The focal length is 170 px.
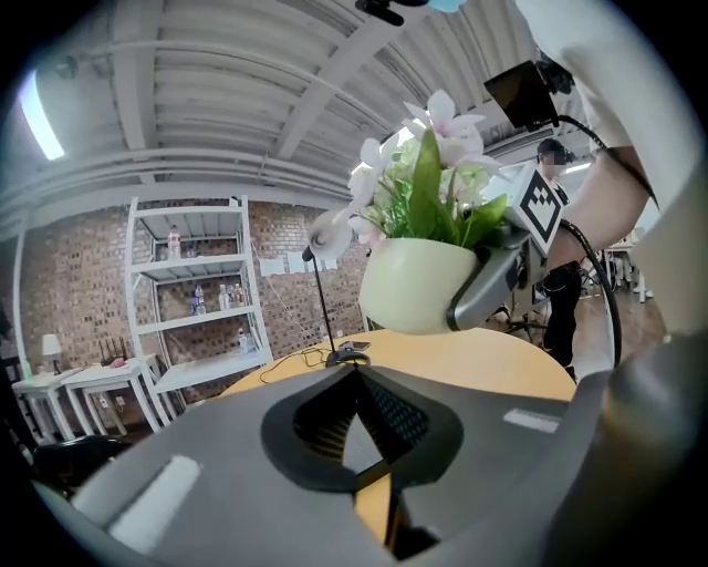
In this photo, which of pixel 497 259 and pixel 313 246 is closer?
pixel 497 259

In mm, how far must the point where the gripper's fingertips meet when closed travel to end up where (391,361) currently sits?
486

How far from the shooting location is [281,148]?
1.494 metres

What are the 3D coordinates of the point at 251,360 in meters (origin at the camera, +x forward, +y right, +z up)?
(1.123, -0.804, -0.596)

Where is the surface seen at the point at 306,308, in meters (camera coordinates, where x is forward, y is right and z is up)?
(2.162, -0.630, -0.320)

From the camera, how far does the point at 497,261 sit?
11.6 centimetres

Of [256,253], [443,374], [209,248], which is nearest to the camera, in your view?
[443,374]

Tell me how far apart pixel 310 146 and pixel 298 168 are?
0.453m

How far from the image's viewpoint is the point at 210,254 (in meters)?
1.454

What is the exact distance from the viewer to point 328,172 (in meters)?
2.470

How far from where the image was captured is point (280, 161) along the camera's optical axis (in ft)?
5.182

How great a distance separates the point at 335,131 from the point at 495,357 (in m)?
2.584

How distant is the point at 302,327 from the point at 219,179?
2.188m

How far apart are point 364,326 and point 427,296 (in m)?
2.728

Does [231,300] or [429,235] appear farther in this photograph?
[231,300]

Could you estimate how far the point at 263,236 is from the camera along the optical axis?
1896 mm

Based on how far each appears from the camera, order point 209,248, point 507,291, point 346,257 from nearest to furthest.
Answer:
point 507,291
point 209,248
point 346,257

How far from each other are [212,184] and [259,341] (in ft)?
6.454

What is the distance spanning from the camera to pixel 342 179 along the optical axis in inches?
86.34

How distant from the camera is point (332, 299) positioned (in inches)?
96.38

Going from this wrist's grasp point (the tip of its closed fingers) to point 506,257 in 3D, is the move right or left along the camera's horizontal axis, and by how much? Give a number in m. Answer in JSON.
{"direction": "right", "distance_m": 0.120}

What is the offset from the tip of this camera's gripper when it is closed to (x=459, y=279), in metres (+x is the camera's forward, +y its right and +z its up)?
(0.016, 0.080, 0.057)

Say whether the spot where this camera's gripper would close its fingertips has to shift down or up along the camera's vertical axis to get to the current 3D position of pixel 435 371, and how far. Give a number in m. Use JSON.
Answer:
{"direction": "down", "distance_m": 0.190}

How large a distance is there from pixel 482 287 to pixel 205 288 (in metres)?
2.067

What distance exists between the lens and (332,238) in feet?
1.758

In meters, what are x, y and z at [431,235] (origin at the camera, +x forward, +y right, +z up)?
(0.137, 0.069, 0.044)

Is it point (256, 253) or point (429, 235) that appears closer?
point (429, 235)
